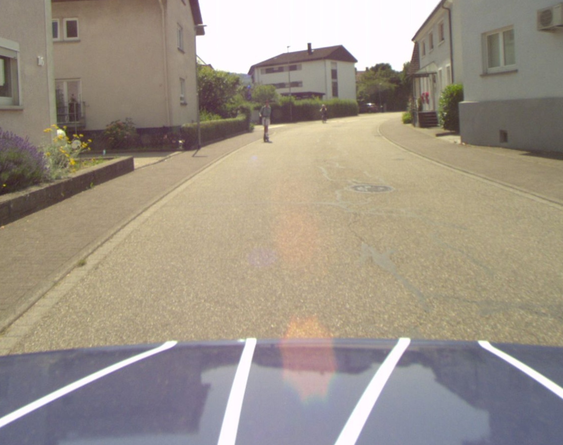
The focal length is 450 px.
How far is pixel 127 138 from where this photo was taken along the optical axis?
16818 millimetres

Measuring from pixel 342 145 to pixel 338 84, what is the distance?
57191 millimetres

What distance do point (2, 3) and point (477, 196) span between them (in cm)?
1004

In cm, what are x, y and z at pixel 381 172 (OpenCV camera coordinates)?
(254, -134, 1199)

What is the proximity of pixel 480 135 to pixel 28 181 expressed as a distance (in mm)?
12999

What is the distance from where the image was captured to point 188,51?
934 inches

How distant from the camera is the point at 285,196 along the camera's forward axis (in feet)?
29.7

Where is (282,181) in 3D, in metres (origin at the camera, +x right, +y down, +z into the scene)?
(-0.02, -0.96, 10.63)

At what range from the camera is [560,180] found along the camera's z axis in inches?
378

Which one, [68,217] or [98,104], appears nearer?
[68,217]

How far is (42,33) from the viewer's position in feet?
32.5

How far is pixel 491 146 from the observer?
1418 cm

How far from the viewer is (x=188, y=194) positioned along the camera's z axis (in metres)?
9.09

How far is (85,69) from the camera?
1864cm

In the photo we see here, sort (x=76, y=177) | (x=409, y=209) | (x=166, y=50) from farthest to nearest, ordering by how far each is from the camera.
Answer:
(x=166, y=50)
(x=76, y=177)
(x=409, y=209)

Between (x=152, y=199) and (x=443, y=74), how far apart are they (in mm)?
19520

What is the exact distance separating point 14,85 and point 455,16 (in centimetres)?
1812

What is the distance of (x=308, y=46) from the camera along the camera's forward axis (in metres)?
73.6

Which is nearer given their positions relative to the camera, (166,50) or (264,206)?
(264,206)

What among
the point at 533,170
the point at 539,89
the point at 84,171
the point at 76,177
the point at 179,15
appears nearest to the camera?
the point at 76,177

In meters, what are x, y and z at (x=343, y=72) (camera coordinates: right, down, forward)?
(10.30, -25.16, 74.05)

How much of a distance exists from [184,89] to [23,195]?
17153 millimetres

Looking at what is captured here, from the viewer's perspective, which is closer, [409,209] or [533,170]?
[409,209]
